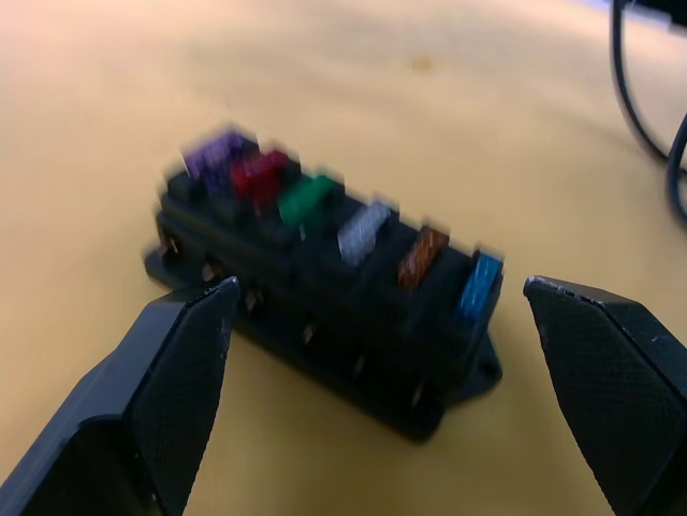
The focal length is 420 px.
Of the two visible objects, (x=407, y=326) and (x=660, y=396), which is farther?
(x=407, y=326)

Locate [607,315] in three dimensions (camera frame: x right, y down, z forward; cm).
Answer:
(4.7, 1.0, 7.3)

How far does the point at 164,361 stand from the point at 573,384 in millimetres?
75

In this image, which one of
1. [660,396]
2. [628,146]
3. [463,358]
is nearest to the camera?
[660,396]

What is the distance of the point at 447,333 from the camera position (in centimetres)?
10.3

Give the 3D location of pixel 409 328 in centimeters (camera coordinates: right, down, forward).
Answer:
(1.6, 1.7, 10.3)

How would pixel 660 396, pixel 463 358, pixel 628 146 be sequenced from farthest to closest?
1. pixel 628 146
2. pixel 463 358
3. pixel 660 396

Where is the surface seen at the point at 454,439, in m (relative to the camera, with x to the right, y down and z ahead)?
(0.030, 0.049, 0.113)

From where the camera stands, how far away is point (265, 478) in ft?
0.31

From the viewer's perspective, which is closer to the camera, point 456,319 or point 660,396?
point 660,396

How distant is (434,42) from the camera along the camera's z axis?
28.8cm

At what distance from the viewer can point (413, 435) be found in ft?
0.35

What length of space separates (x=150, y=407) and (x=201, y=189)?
73 millimetres

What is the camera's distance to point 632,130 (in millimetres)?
236

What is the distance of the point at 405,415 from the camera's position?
108mm

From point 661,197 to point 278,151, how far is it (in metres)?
0.19

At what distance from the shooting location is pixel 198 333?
7.7 cm

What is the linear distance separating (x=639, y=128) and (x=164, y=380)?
0.893 feet

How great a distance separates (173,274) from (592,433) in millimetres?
112

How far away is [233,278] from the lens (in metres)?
0.10

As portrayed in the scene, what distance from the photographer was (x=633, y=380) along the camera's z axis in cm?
6.5
